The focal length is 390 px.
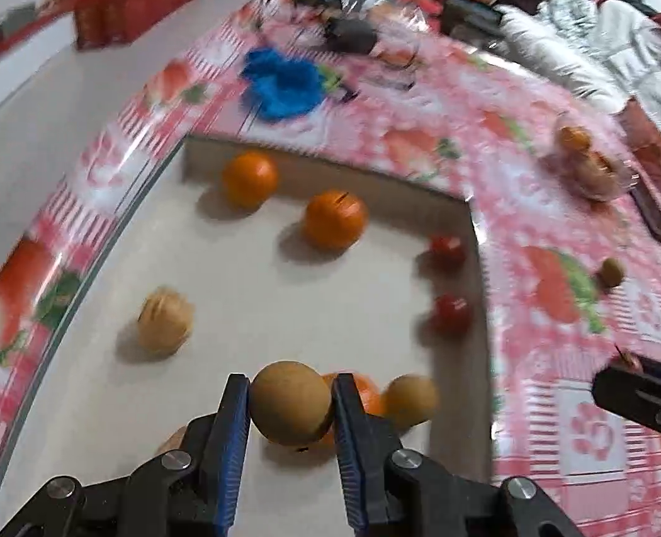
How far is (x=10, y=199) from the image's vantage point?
86.0 centimetres

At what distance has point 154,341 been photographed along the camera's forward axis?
167 millimetres

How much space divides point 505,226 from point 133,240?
0.279 metres

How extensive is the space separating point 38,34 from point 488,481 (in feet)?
6.828

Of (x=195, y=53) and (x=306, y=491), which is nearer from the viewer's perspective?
(x=306, y=491)

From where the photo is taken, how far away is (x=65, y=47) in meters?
1.406

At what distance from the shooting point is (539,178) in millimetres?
367

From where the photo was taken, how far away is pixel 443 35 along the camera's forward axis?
888mm

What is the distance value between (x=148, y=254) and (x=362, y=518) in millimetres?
200

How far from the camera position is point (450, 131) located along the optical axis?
0.379 metres

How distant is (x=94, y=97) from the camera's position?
1.237 meters

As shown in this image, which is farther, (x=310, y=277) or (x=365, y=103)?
(x=365, y=103)

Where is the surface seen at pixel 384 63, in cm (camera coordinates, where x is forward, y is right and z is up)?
(46.8, 7.8, 27.7)

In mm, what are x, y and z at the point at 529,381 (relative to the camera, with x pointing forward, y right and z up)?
(215, 128, -69)

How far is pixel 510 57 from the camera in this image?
1.771 metres

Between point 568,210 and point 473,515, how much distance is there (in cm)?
37.3

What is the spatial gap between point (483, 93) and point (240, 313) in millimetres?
468

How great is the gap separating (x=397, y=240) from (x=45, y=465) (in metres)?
0.247

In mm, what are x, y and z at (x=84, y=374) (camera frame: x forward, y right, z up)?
(161, -124, -53)

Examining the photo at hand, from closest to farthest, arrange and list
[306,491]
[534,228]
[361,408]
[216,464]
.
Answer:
[216,464] → [361,408] → [306,491] → [534,228]

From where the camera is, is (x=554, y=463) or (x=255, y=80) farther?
(x=255, y=80)

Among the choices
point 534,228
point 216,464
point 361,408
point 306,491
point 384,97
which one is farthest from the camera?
point 384,97

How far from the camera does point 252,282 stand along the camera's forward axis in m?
0.216
